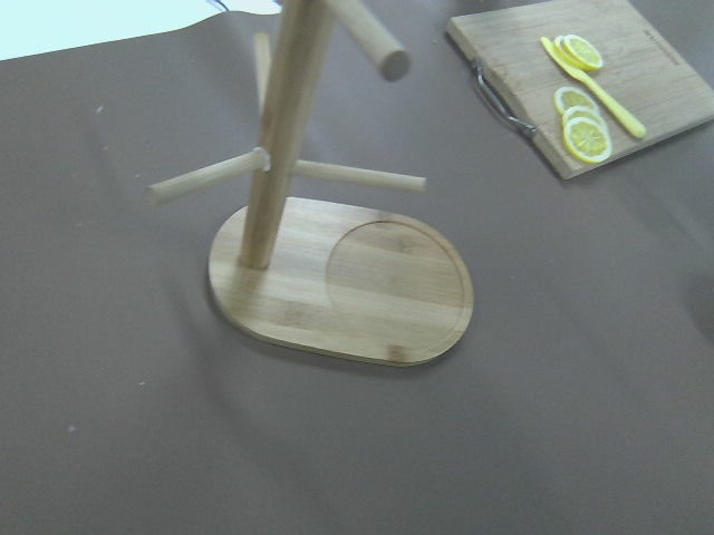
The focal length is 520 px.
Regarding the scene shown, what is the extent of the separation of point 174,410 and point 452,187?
321 mm

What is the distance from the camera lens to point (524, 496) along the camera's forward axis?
38.1cm

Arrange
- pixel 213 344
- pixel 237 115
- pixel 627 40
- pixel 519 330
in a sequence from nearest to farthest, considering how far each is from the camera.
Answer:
pixel 213 344 < pixel 519 330 < pixel 237 115 < pixel 627 40

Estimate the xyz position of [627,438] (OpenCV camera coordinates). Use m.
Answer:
(0.223, 0.139, 0.427)

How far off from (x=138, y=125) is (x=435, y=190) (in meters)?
0.274

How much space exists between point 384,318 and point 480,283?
10.5 cm

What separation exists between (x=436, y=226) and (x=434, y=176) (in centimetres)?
5.9

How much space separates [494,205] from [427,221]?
0.260 ft

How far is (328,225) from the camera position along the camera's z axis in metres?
0.438

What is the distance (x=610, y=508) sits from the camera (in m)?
0.394

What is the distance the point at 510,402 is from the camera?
1.360 ft

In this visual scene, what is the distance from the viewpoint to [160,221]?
410 mm

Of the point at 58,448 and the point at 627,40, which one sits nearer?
the point at 58,448

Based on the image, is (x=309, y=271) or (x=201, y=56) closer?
(x=309, y=271)

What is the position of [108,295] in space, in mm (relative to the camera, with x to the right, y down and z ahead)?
(-178, 18, 372)

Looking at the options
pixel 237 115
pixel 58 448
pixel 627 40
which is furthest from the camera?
pixel 627 40

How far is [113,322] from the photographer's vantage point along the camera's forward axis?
14.32 inches

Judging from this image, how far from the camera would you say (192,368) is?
36.3 centimetres

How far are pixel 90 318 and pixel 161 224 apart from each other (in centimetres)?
9.0

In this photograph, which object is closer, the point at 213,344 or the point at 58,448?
the point at 58,448

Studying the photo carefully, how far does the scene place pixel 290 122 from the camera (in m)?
0.268

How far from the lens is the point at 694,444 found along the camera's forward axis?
441 millimetres

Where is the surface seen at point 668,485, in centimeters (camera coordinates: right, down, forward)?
(25.1, 17.4, 41.7)
